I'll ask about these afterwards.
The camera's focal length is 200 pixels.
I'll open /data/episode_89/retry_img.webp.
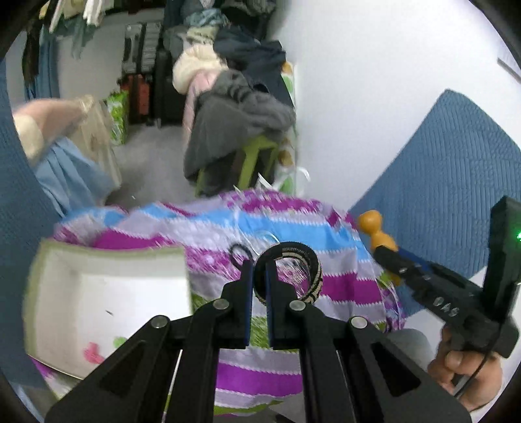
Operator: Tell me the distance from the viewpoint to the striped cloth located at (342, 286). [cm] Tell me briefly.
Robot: The depth is 38.1 cm.
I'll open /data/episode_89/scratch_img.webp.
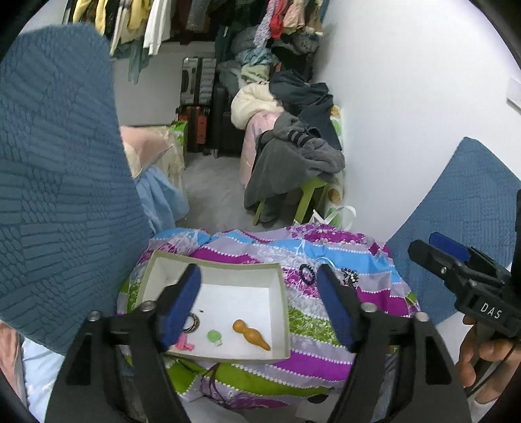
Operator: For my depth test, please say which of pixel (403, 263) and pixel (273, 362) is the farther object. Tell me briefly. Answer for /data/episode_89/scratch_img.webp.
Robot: That's pixel (403, 263).
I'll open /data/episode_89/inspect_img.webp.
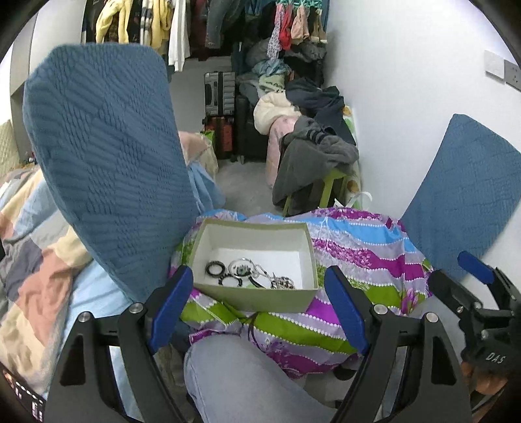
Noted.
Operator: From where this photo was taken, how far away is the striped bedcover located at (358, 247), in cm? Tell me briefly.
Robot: I'd say 53.2 cm.
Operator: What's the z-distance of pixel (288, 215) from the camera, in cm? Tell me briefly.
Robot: Approximately 121.9 cm.
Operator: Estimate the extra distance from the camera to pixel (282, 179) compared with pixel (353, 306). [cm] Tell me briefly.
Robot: That's about 102.3 cm.
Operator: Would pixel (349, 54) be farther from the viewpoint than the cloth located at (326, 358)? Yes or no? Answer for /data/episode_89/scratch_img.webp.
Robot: yes
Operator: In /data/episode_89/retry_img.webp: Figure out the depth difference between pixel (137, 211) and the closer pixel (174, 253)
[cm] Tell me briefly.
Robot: It's 13.3 cm deeper.
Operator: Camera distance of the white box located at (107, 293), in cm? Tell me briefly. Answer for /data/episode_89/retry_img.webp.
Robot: 24.6 cm, roughly.
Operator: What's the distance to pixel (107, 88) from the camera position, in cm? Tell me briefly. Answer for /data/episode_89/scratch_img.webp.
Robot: 19.9 cm, roughly.
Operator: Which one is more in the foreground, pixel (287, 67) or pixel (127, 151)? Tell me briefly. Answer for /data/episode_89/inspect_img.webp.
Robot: Pixel (127, 151), by the look of it.
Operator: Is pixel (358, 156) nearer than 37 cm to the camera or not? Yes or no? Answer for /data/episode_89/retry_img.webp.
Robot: no
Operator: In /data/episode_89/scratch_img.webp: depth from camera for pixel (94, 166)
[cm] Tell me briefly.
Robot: The depth is 21.4 cm.
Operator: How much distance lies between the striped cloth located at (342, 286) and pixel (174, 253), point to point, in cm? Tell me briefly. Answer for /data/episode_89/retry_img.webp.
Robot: Roughly 33.8 cm in a straight line.
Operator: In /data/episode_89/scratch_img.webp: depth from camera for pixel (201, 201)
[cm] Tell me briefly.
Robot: Close to 121.8 cm.
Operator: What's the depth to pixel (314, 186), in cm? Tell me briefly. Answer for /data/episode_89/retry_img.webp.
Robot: It's about 79.5 cm away.
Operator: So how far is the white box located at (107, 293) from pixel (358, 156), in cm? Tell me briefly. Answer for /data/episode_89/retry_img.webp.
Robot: Best guess: 72.1 cm.
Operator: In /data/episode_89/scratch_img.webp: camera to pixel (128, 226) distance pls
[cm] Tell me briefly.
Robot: 32.9 cm.
